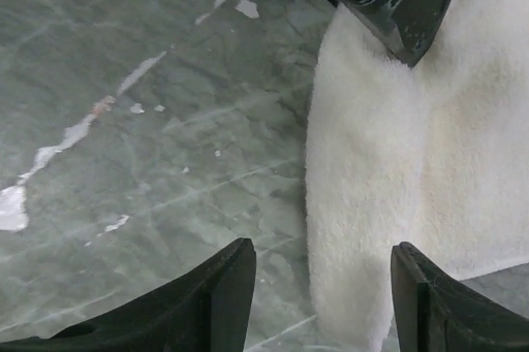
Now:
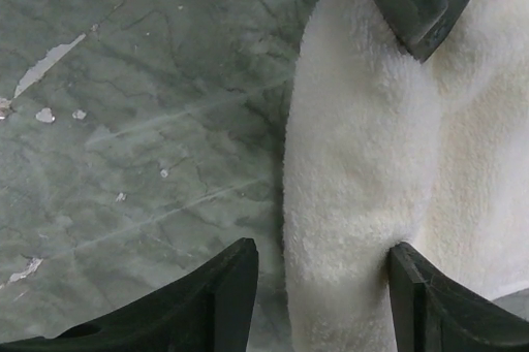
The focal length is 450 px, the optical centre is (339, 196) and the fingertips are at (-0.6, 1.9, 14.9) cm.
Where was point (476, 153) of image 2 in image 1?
[461, 138]
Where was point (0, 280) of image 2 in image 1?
[99, 229]
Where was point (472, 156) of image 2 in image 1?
[458, 141]
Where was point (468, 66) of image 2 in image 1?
[448, 68]
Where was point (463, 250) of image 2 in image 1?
[456, 220]
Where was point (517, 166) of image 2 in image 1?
[499, 150]
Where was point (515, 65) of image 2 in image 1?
[485, 66]
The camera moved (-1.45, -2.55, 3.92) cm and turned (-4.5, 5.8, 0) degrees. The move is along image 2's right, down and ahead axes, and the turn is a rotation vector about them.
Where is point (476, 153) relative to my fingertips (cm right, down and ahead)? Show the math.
Same point in image 1: (461, 138)
Lens distortion: small
Corrected for the turn = (461, 138) rotated by (4.5, -5.8, 0) degrees = (414, 103)
Parallax in x = 414 − 476 = -62 px
Pixels from centre = 414 − 339 = 75 px
Depth = (focal length × move right − pixels from centre × move ahead) ÷ parallax = (450 × (-1.45) − 75 × 3.92) ÷ (-62) = (-652.5 − 294) ÷ (-62) = -946.5 ÷ (-62) = 15.3 cm
Right of the camera = (x − centre x) × depth ÷ focal length = (476 − 339) × 15.3 ÷ 450 = 4.7 cm
Down from the camera = (y − centre y) × depth ÷ focal length = (153 − 196) × 15.3 ÷ 450 = -1.5 cm
From the fingertips = (right, down, depth) − fingertips = (4.7, -1.5, 15.3) − (-0.6, 1.9, 14.9) = (5.3, -3.4, 0.4) cm
Between the fingers? no
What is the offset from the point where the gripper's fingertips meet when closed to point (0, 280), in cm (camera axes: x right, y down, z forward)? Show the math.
Same point in image 1: (99, 229)
Lens distortion: small
Corrected for the turn = (99, 229) rotated by (4.5, -5.8, 0) degrees = (38, 195)
Parallax in y = 195 − 280 = -85 px
Pixels from centre = 195 − 196 = -1 px
Depth = (focal length × move down − pixels from centre × move ahead) ÷ parallax = (450 × (-2.55) − (-1) × 3.92) ÷ (-85) = (-1147.5 − (-3.92)) ÷ (-85) = -1143.58 ÷ (-85) = 13.5 cm
Right of the camera ≈ -10.3 cm
Down from the camera ≈ 2.6 cm
From the fingertips = (right, down, depth) − fingertips = (-10.3, 2.6, 13.5) − (-0.6, 1.9, 14.9) = (-9.7, 0.7, -1.4) cm
Between the fingers? no
